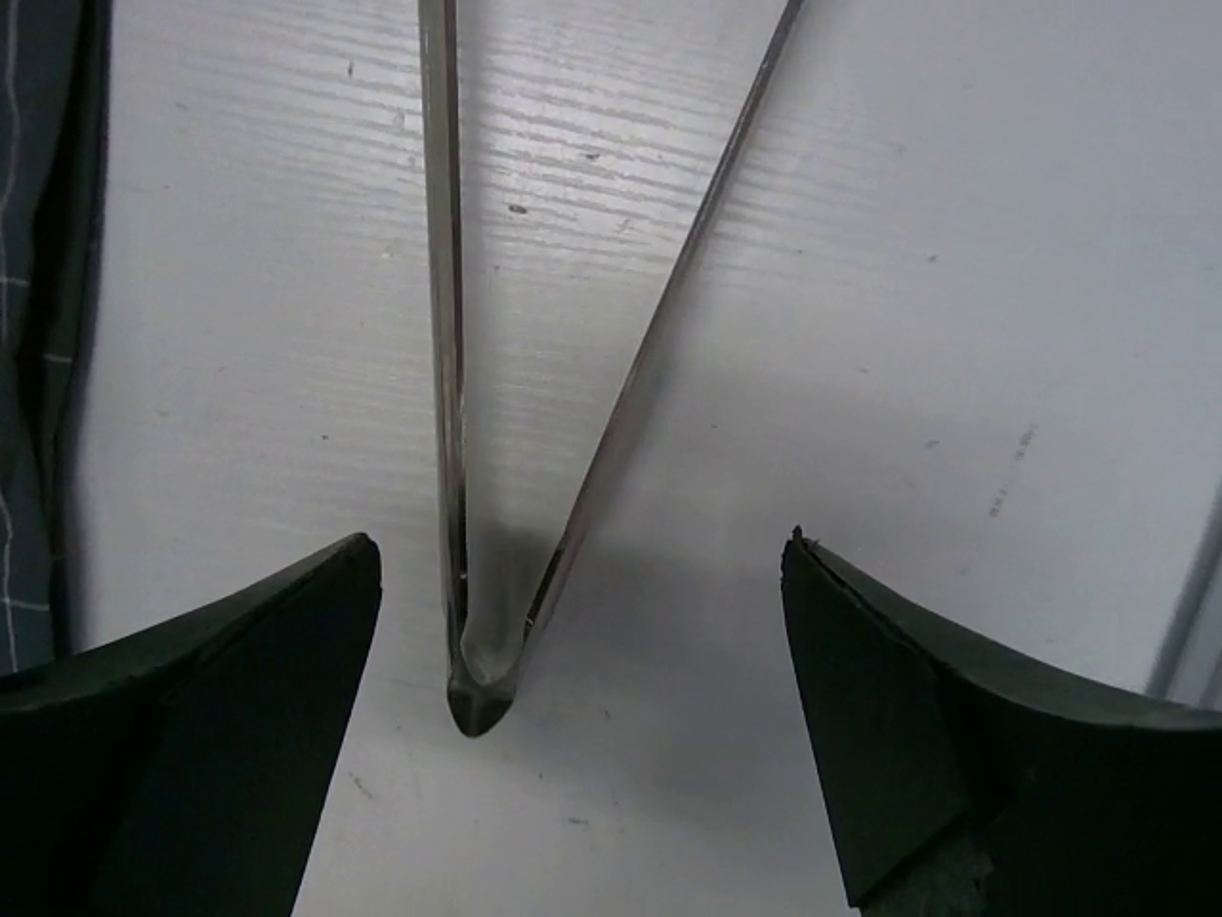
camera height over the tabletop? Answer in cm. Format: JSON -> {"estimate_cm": 19.3}
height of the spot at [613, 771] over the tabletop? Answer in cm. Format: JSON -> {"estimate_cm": 0.0}
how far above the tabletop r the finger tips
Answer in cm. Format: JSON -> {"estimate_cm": 5.2}
